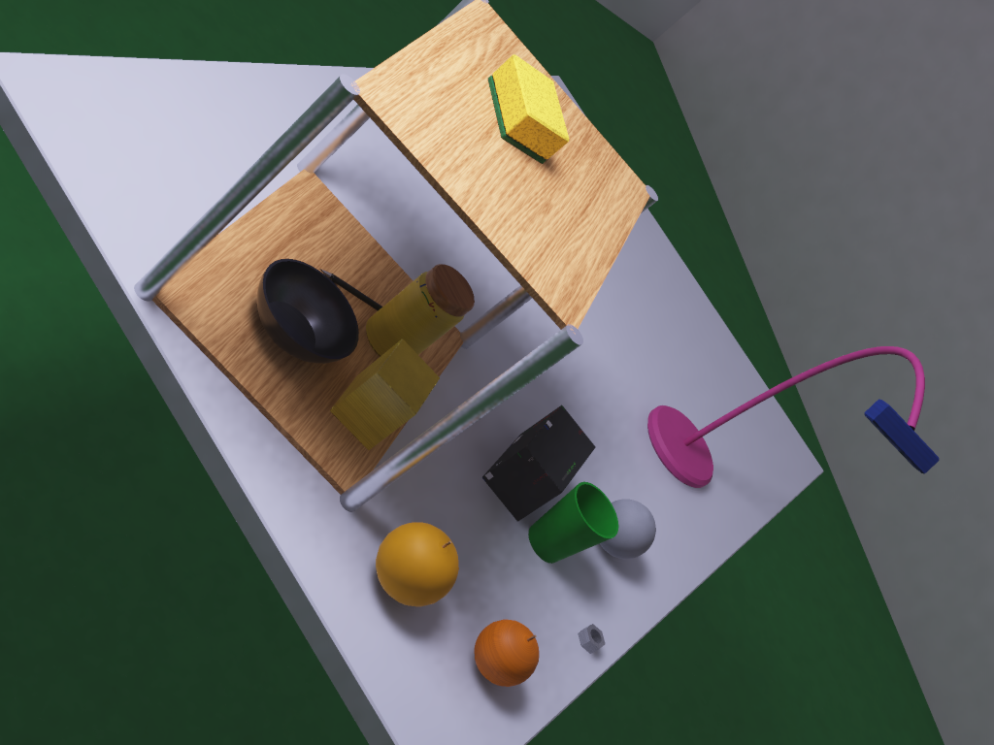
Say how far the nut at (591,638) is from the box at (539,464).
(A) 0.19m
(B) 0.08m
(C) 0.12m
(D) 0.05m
A
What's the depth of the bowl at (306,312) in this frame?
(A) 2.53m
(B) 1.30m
B
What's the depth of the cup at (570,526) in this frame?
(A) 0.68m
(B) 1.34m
B
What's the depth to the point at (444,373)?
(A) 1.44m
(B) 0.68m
A
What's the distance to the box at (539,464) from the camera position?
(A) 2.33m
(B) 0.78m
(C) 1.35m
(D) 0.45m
C
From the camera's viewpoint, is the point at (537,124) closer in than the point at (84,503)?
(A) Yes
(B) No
A
